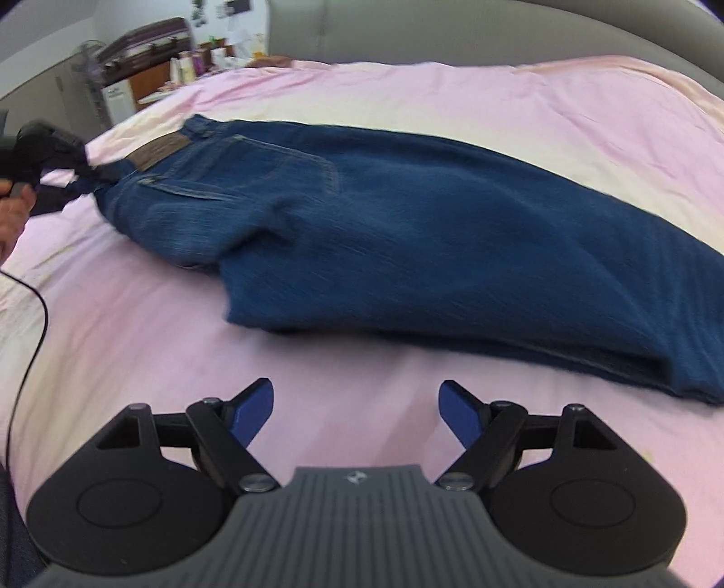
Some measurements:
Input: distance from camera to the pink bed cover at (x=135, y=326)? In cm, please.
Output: 19.0cm.
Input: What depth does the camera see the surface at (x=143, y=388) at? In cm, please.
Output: Somewhere near 16.0cm.
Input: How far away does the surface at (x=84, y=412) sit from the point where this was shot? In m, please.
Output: It's about 0.146m away.
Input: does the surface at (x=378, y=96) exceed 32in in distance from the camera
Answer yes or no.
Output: no
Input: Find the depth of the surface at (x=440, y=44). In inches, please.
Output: Depth: 27.2in.
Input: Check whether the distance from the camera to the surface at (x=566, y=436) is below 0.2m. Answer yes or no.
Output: yes
